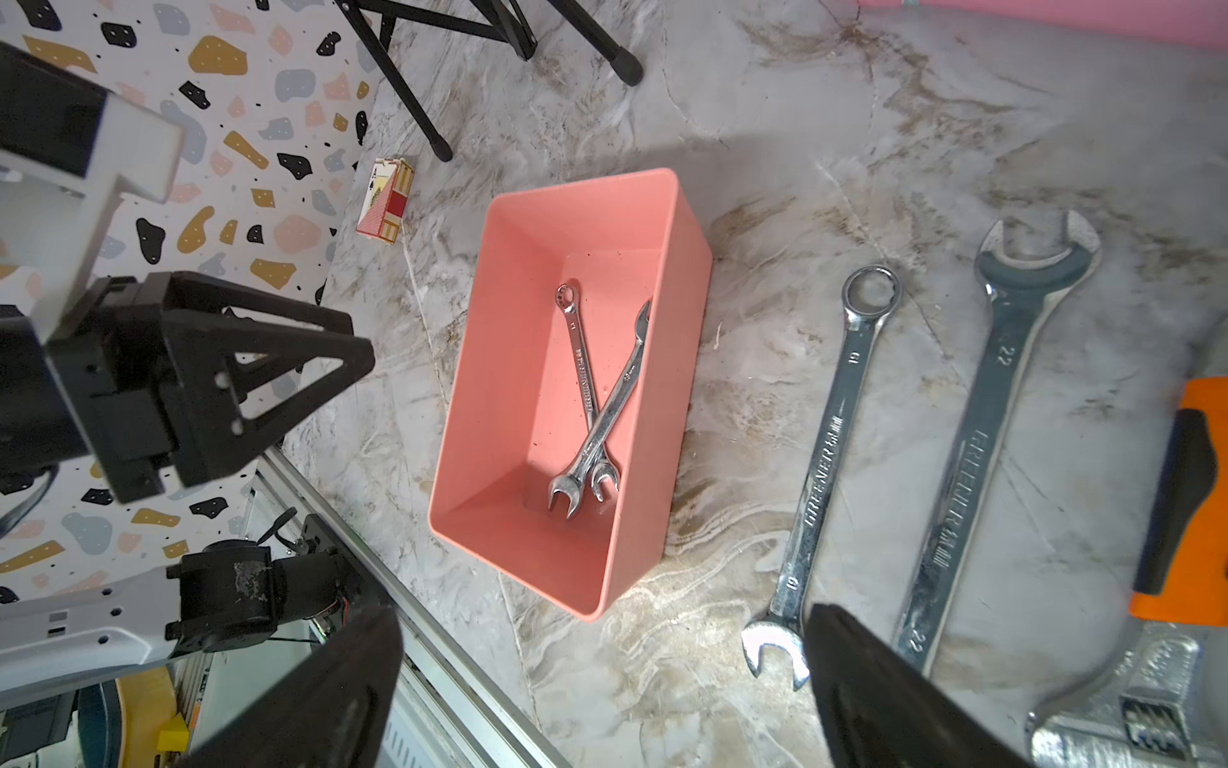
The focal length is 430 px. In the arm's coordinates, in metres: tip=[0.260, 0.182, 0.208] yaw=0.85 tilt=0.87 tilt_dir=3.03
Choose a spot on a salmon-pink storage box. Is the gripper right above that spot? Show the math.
Salmon-pink storage box: pixel (611, 233)
Spot straight below the gripper: (792, 541)
Gap right in the picture ≈ -0.104 m
Gap up in the picture ≈ 0.200 m
Picture right, in the arm's axes = (cos(yaw), sin(yaw)) = (cos(0.85), sin(0.85)) = (0.660, 0.751)
Picture up, in the arm's axes = (-sin(yaw), cos(yaw)) = (-0.751, 0.660)
Move = gap right * picture right + gap up * picture up = -0.104 * (0.660, 0.751) + 0.200 * (-0.751, 0.660) = (-0.219, 0.054) m
New position = tip + move = (0.260, 0.182) + (-0.219, 0.054) = (0.041, 0.236) m
Length of the move = sqrt((-0.219)^2 + 0.054^2) = 0.226 m
Lined up (within 0.02 m)? 0.226 >= 0.02, so no
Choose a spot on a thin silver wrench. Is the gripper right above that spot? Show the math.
Thin silver wrench: pixel (569, 292)
Spot straight below the gripper: (792, 541)
Gap right in the picture ≈ -0.159 m
Gap up in the picture ≈ 0.177 m
Picture right, in the arm's axes = (cos(yaw), sin(yaw)) = (cos(0.85), sin(0.85)) = (0.660, 0.751)
Picture up, in the arm's axes = (-sin(yaw), cos(yaw)) = (-0.751, 0.660)
Move = gap right * picture right + gap up * picture up = -0.159 * (0.660, 0.751) + 0.177 * (-0.751, 0.660) = (-0.238, -0.003) m
New position = tip + move = (0.260, 0.182) + (-0.238, -0.003) = (0.022, 0.179) m
Length of the move = sqrt((-0.238)^2 + (-0.003)^2) = 0.238 m
Lined up (within 0.02 m)? 0.238 >= 0.02, so no
